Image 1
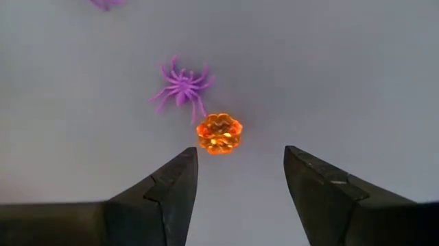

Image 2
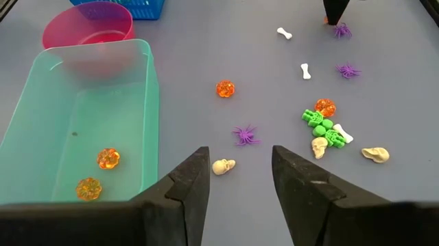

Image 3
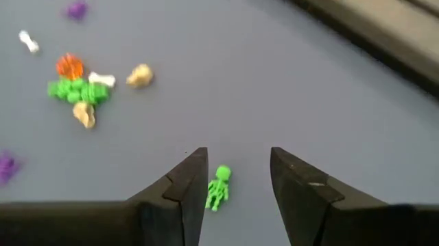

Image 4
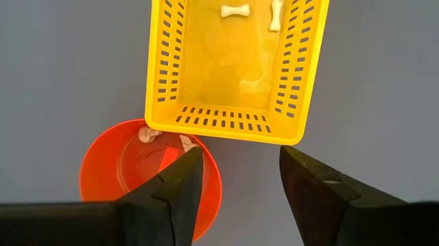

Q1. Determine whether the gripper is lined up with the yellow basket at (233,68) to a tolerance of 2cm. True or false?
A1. False.

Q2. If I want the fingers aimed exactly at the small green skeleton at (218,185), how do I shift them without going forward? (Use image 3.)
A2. Left: 1.0cm, down: 5.1cm.

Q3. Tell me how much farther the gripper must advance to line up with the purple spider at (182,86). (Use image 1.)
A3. 1.6cm.

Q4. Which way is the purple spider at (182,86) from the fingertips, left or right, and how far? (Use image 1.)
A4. Left: 2.8cm.

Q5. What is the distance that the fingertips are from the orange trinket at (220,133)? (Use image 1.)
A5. 1.8cm.

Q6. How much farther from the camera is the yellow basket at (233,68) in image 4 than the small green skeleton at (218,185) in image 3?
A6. 3.2cm.

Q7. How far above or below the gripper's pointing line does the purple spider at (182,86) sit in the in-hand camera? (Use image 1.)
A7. Up: 3.3cm.

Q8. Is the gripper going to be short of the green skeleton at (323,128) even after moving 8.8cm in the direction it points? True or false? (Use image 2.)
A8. True.

